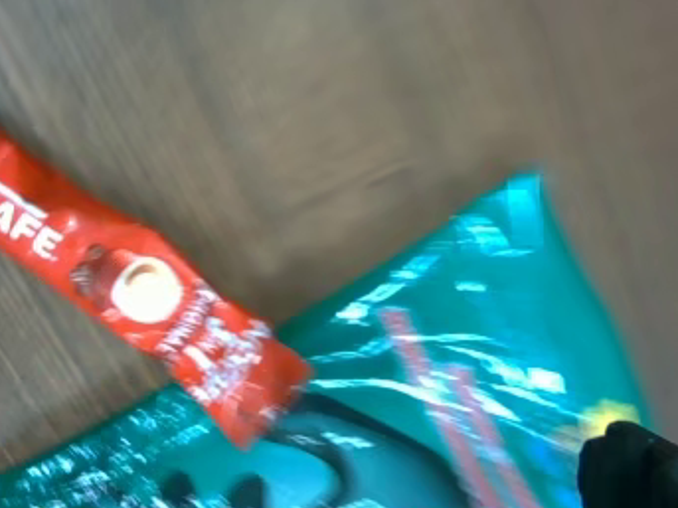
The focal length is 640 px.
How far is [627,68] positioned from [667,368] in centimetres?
10.6

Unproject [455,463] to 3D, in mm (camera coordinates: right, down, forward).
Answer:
(35, 64, 201)

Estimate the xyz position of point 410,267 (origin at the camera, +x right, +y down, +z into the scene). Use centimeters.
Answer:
(2.0, 0.4, 19.0)

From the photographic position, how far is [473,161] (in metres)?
0.199

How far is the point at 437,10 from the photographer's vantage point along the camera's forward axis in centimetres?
18.6

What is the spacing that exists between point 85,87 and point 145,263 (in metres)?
0.051

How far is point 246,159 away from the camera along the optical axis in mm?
183

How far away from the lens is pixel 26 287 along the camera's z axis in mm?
176

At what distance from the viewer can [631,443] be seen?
9.1 cm

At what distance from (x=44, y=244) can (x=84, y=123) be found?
1.39 inches

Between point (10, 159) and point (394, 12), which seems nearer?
point (10, 159)

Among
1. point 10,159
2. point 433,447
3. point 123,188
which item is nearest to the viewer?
point 10,159

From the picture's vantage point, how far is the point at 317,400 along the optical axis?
0.614ft

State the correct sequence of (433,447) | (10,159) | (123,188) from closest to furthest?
(10,159), (123,188), (433,447)

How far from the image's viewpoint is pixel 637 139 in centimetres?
21.1

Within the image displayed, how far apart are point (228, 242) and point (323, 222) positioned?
0.095ft

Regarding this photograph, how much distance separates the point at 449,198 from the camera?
0.657 ft

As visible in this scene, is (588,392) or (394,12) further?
(588,392)

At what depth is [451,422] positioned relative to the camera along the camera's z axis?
0.197m

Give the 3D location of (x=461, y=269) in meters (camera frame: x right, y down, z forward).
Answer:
(0.035, 0.004, 0.191)

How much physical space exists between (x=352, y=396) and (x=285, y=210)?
0.189ft

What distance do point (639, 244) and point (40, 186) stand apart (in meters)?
0.187
